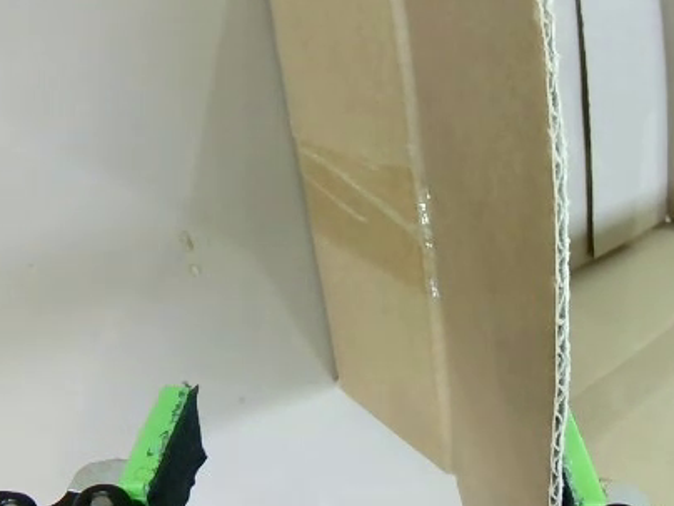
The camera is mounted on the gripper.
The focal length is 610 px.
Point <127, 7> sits 240 millimeters from the camera.
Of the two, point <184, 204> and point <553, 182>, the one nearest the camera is point <553, 182>.
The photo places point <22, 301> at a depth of 244 millimeters.
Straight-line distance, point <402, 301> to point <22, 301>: 166 millimeters.
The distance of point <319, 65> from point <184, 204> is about 91 millimeters.
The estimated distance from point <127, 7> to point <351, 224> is 138 millimeters.
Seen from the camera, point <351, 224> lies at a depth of 258 millimeters.
